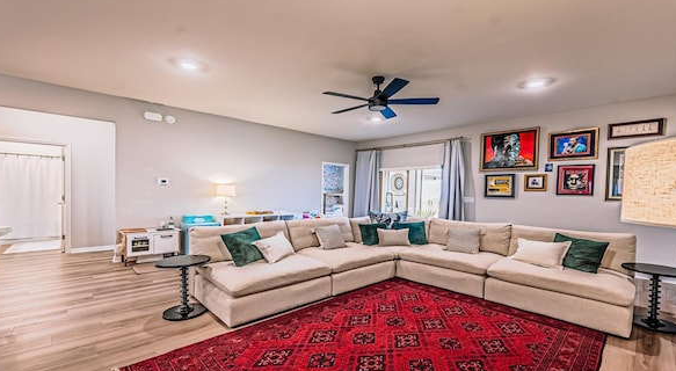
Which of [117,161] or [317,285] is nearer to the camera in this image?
[317,285]

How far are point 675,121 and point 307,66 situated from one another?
194 inches

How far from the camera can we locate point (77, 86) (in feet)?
14.0

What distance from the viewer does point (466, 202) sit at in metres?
6.13

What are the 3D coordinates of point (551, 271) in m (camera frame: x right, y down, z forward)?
(2.26, 0.92, 3.20)

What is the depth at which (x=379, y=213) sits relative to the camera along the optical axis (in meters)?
5.83

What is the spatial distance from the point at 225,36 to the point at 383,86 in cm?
198

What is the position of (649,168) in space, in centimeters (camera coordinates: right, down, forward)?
(90, -5, 87)

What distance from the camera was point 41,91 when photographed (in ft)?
13.5

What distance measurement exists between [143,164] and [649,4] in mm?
6192

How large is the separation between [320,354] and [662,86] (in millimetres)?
5112

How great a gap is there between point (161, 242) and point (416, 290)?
13.3 feet

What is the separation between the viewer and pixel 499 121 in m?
5.67

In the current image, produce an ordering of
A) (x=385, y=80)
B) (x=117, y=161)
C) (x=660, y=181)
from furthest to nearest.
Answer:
(x=117, y=161) → (x=385, y=80) → (x=660, y=181)

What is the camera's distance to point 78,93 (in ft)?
14.4

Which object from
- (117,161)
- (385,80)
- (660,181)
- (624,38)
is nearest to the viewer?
(660,181)

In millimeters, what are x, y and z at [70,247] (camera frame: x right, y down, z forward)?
(-5095, 1182, 5755)

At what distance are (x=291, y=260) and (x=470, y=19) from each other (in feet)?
9.50

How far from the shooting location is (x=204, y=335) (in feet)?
8.58

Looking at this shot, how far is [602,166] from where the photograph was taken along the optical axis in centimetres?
462

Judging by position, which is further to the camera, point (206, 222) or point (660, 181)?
point (206, 222)

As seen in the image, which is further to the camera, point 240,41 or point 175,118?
point 175,118

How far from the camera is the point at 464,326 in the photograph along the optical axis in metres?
2.85
